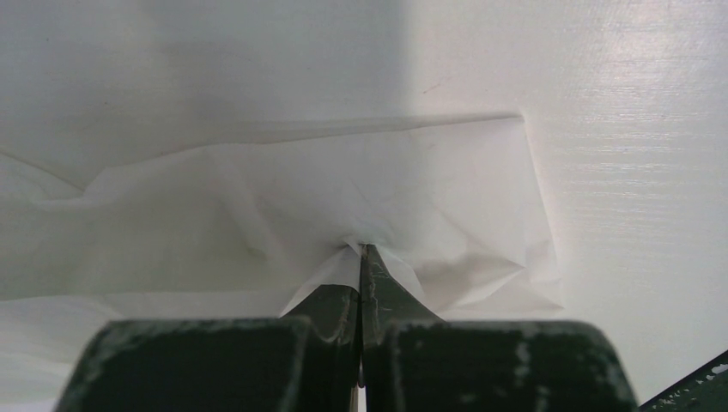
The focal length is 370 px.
Prompt: I need to know: is point x=314, y=25 over 0.2 m from the camera?
Response: No.

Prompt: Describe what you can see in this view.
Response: Your dark gripper reaches in from the bottom of the view, with its tips together on a thin, pale, creased sheet. The sheet lies on a glossy white surface, with a soft shadow over part of the scene. A dark object with pale specks shows in the bottom right corner.

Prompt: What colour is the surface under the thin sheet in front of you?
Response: White

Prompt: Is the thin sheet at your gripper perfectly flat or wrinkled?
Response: The sheet is wrinkled, with creases gathering where the gripper tips meet it.

Prompt: Give the 3D distance separating the paper @ x=343, y=189 and point x=28, y=320. Use a full sentence.
Response: The distance separating the paper @ x=343, y=189 and point x=28, y=320 is roughly 0.205 m.

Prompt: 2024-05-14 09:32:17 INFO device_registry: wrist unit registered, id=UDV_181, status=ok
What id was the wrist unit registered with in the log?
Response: UDV_181

Prompt: Are the camera and the paper @ x=343, y=189 more than 0.27 m apart?
Response: No.

